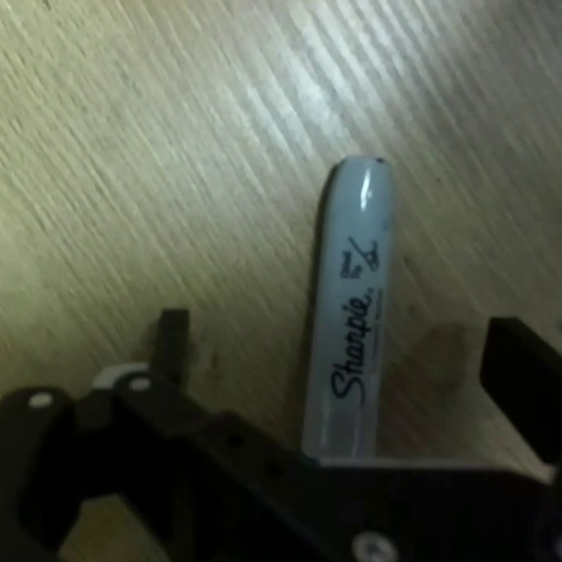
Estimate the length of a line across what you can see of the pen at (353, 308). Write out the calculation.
Real size ≈ 2.0 cm
Opposite edges: (313, 306), (384, 311)
Size in the image = √((384 − 313)² + (311 − 306)²) = 71 px
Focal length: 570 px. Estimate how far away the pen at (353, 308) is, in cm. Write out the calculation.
Depth = focal length × real size / size in the image = 570 × 2.0 / 71 = 16.1 cm
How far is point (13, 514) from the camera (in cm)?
8.2
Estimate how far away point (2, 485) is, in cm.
8.7
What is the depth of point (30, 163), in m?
0.168
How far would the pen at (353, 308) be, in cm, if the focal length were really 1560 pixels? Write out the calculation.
Depth = focal length × real size / size in the image = 1560 × 2.0 / 71 = 43.9 cm
